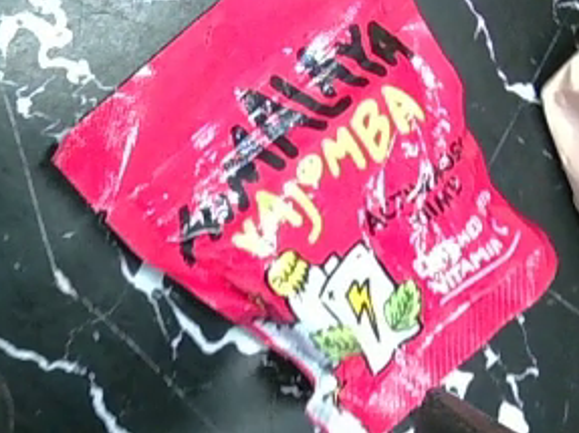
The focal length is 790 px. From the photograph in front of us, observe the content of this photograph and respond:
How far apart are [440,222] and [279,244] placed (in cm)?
4.0

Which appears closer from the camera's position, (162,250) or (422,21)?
(162,250)

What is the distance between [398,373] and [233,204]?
6.0cm

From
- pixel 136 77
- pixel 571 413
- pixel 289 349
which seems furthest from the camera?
pixel 571 413

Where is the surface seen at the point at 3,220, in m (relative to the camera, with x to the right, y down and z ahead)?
(-0.061, 0.001, 0.166)

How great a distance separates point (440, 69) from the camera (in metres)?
0.194

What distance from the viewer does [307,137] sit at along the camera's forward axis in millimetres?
178

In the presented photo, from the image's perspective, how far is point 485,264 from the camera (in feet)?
0.642

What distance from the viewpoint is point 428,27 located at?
198mm

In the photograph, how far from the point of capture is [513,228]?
20.2 cm

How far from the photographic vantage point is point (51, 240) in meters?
0.170

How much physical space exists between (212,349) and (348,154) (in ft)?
0.181

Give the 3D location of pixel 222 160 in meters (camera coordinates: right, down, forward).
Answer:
(-0.014, -0.012, 0.172)

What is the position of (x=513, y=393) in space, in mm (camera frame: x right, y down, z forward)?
(62, 49, 220)

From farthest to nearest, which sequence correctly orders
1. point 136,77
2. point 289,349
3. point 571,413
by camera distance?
point 571,413, point 289,349, point 136,77

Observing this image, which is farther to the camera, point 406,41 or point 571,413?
point 571,413

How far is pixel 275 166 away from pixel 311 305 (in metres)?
0.032

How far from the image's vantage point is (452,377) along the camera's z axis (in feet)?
0.698

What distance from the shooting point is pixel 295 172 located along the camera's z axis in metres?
0.176

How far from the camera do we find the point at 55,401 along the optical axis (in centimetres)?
17.3

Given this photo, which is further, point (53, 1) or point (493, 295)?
point (493, 295)

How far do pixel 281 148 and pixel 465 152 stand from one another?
0.050 meters

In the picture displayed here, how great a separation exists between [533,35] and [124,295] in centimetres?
12.1
